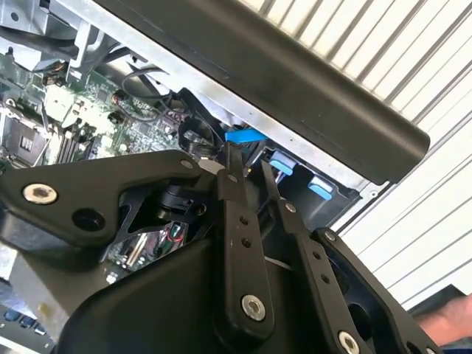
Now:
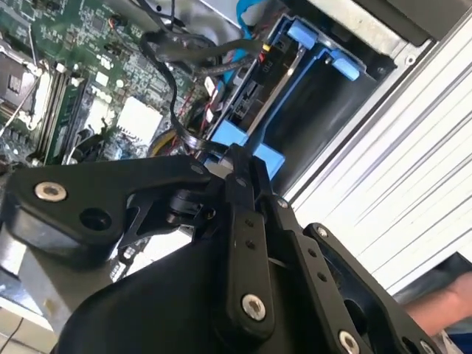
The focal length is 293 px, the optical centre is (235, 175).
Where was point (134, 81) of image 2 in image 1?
[136, 144]
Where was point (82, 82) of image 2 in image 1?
[88, 145]
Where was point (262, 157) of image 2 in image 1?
hidden
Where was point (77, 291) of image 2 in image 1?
on the gripper
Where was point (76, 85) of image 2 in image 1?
[83, 149]
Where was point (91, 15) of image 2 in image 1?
[96, 89]
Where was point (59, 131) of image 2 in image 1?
hidden
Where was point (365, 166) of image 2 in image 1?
hidden
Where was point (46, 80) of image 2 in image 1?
[56, 141]
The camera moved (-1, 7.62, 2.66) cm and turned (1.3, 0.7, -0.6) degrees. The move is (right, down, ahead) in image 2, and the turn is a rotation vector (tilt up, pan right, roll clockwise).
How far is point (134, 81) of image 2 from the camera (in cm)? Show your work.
Same point in image 1: (136, 144)
Lens distortion: small
With the camera's turn undone = (136, 144) rotated by (-1.3, -0.7, 0.6) degrees = (133, 150)
Disparity in y = 150 - 81 = 69 px
Pixels from centre = 150 - 175 = -25 px
Depth = (focal length * move down - pixels from centre * move ahead) / disparity = (293 * 7.62 - (-25) * 2.66) / 69 = (2232.66 - (-66.5)) / 69 = 2299.16 / 69 = 33.3 cm
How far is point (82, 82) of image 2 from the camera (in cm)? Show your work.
Same point in image 1: (88, 145)
Lens distortion: small
With the camera's turn undone = (88, 145) rotated by (-1.3, -0.7, 0.6) degrees = (84, 150)
Disparity in y = 150 - 82 = 68 px
Pixels from centre = 150 - 175 = -25 px
Depth = (focal length * move down - pixels from centre * move ahead) / disparity = (293 * 7.62 - (-25) * 2.66) / 68 = (2232.66 - (-66.5)) / 68 = 2299.16 / 68 = 33.8 cm
